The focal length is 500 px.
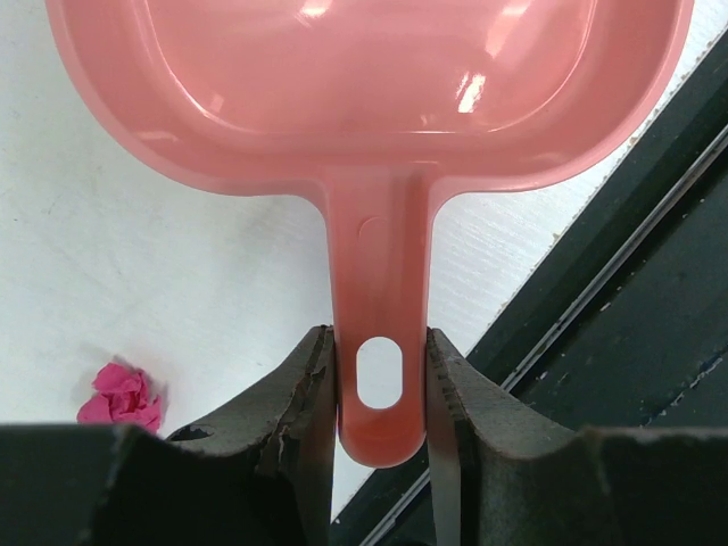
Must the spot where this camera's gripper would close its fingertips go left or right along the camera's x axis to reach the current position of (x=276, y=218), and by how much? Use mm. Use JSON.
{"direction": "left", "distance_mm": 42}

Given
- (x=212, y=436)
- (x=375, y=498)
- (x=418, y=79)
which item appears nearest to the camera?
(x=212, y=436)

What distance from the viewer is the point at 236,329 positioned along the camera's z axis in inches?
9.16

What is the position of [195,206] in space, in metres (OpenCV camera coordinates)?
(-0.069, -0.027, 0.206)

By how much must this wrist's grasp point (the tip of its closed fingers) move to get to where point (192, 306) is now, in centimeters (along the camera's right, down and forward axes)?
(-8.4, -0.5, 8.0)

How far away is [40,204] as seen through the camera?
213 mm

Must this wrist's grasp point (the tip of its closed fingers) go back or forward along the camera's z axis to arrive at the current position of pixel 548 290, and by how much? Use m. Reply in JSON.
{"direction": "forward", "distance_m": 0.064}

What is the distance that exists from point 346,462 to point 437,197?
192 millimetres

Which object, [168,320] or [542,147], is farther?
[168,320]

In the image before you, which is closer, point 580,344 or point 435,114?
point 435,114

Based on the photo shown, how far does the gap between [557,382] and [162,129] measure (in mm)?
201

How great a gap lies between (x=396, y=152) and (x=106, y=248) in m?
0.15

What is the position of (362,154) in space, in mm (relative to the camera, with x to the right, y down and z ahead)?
(0, -30, 127)

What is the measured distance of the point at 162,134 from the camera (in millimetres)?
125

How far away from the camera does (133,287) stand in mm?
227

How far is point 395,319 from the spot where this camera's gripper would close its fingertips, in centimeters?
1.9

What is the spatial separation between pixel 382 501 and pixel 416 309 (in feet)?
0.65

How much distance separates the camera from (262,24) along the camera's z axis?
0.13 m

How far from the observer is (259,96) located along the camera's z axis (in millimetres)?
139

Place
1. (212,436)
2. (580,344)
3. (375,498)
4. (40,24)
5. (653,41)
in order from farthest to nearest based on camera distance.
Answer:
(375,498) → (580,344) → (40,24) → (653,41) → (212,436)

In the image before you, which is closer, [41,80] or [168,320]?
[41,80]

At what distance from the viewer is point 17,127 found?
7.83 inches

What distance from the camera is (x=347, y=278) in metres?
0.13

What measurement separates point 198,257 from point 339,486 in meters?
0.15

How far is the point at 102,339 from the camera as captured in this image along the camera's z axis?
0.797ft

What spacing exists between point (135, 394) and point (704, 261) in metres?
0.26

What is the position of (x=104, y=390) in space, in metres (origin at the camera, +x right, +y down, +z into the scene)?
(-0.120, 0.054, 0.231)
